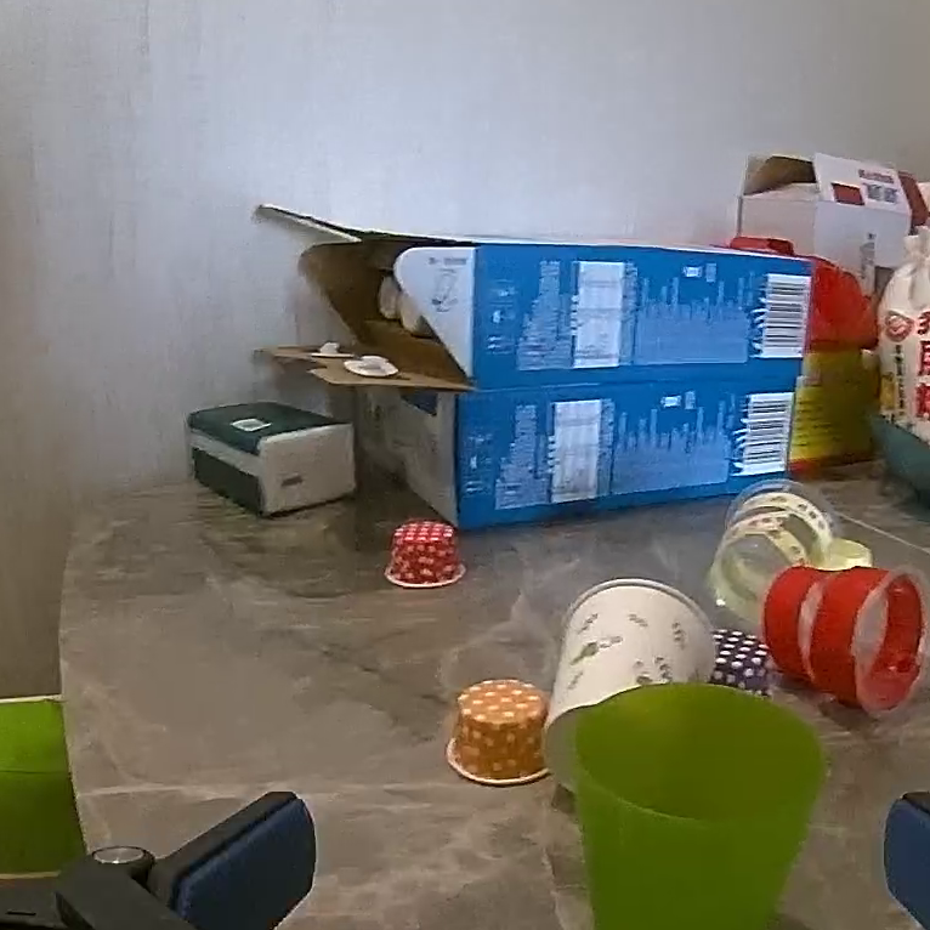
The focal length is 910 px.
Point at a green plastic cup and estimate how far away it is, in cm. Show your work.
Location: (695, 782)
Edge pixels: (584, 845), (807, 828)
Size in the image = √((807 − 584)² + (845 − 828)²) = 224 px
Real size ≈ 6.5 cm
Depth = focal length × real size / size in the image = 910 × 6.5 / 224 = 26.4 cm
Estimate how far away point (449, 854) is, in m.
0.337
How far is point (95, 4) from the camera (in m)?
0.561
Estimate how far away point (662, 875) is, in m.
0.246
